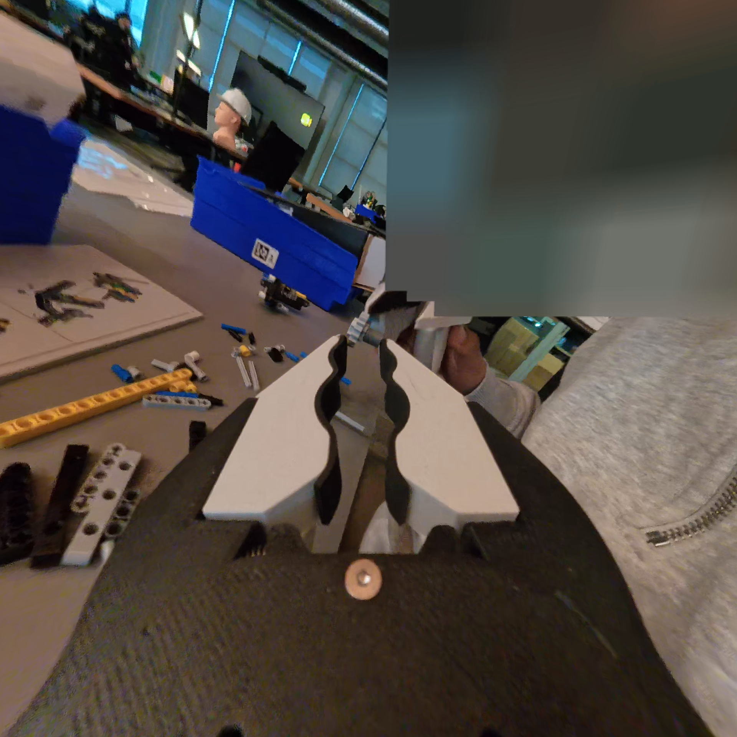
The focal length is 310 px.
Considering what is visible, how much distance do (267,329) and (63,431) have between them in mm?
222

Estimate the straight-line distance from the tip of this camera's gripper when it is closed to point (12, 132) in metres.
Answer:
0.27

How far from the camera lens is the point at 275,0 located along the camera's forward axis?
483.4cm

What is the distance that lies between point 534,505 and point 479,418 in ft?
0.09

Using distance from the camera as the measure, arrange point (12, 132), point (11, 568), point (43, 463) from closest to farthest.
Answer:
point (11, 568) → point (43, 463) → point (12, 132)

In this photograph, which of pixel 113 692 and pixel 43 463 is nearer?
pixel 113 692

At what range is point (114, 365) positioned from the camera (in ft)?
0.66

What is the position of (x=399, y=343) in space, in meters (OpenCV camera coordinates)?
(0.026, -0.021, 0.259)

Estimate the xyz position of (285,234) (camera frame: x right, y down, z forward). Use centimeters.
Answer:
(-12.9, -20.7, 47.8)

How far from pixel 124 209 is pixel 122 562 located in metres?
0.53

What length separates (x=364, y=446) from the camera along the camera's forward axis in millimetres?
280

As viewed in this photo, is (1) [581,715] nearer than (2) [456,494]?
Yes

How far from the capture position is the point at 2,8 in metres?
2.62

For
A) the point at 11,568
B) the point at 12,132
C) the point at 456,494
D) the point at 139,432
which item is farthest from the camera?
the point at 12,132

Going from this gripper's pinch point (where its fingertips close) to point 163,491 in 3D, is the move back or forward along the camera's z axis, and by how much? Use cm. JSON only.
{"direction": "back", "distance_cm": 8.4}

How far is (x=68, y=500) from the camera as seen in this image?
131 mm

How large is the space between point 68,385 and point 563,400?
1.100 ft

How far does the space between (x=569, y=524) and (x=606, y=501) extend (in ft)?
0.43

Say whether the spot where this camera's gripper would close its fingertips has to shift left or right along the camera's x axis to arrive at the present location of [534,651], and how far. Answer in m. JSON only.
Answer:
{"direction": "right", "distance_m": 0.023}

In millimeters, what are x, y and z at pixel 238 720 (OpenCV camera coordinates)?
(-16, 43, 37)

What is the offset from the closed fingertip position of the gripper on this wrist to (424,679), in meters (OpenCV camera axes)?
(0.007, 0.055, -0.112)

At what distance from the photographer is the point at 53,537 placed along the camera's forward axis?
0.389ft

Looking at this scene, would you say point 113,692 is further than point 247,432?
No

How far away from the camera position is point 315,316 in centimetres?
47.7

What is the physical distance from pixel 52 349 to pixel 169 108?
3.12 m

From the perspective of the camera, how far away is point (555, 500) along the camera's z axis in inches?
2.62

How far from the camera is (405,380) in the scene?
10.4 cm
